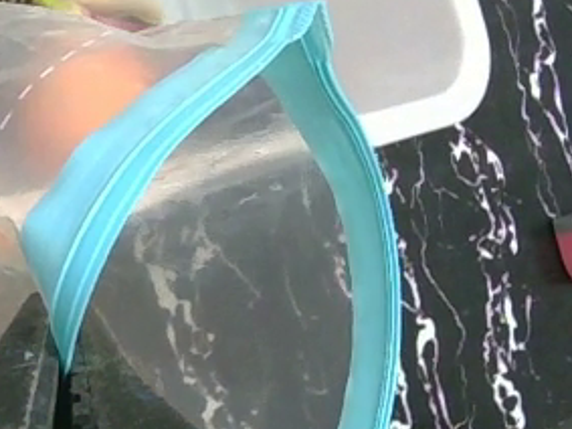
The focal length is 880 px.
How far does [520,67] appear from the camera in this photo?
0.73 meters

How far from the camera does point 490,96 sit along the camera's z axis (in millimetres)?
703

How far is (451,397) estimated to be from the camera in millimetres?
625

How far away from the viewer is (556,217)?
73.1cm

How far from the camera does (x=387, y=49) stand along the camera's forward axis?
47.4 centimetres

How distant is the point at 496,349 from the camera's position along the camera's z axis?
662 mm

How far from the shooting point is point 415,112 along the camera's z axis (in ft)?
1.36

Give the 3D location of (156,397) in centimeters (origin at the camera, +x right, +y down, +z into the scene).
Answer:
(-1.4, 2.0, 9.6)

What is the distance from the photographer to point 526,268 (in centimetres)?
69.9

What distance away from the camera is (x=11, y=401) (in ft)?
0.30
